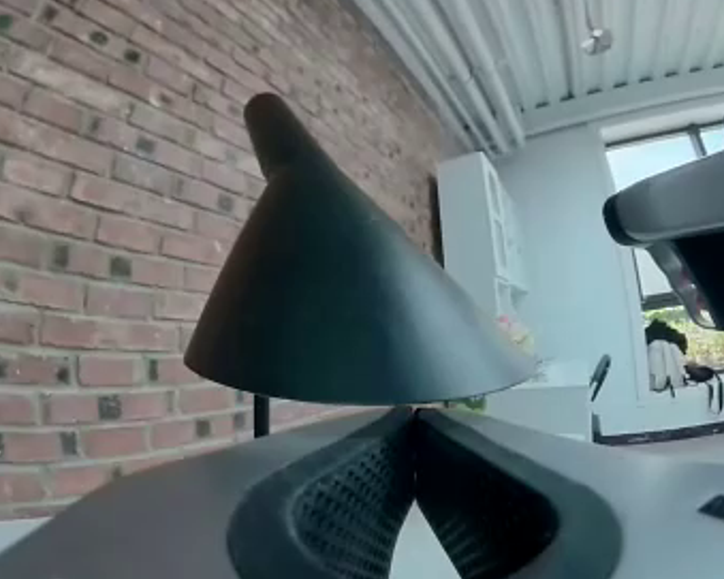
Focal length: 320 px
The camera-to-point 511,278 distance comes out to 165 centimetres.
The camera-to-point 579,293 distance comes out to 207 centimetres.
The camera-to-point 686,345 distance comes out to 174 centimetres.
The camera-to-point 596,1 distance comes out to 120 centimetres.
